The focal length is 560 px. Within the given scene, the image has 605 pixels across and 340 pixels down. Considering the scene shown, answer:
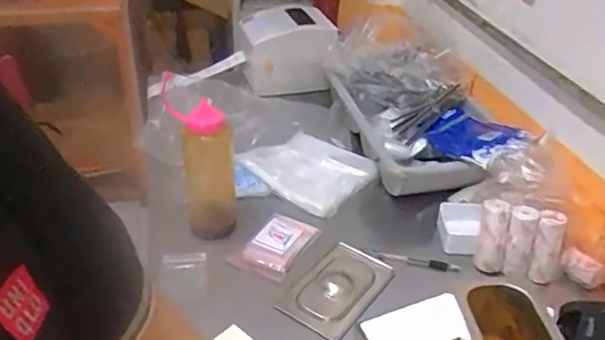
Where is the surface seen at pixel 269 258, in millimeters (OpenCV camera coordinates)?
(-53, 142, 895)

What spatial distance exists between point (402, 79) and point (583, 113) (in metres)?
0.428

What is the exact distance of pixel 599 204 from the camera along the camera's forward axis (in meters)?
0.868

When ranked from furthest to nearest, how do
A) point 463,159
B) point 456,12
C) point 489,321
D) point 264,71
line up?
point 264,71 → point 456,12 → point 463,159 → point 489,321

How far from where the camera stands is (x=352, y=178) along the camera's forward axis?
3.536 ft

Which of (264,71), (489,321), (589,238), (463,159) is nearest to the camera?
(489,321)

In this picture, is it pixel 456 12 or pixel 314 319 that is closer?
pixel 314 319

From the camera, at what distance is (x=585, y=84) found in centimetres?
89.6

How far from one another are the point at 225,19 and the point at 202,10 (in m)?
0.104

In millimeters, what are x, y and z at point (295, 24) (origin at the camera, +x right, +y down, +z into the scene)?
(-18, -366, 1393)

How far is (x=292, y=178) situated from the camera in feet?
3.543

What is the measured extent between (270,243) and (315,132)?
379mm

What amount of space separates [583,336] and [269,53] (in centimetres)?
96.8

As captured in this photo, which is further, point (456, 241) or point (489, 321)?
point (456, 241)

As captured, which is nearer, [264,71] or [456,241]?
[456,241]

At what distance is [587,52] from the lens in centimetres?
88.7

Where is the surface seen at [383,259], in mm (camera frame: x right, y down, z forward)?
(135, 149, 920)

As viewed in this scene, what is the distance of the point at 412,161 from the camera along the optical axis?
42.62 inches

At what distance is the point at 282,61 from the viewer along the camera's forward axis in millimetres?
1404

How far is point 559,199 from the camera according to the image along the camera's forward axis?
92.3 cm

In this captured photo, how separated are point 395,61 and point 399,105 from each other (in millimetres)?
162

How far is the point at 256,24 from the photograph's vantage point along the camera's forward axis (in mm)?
1432
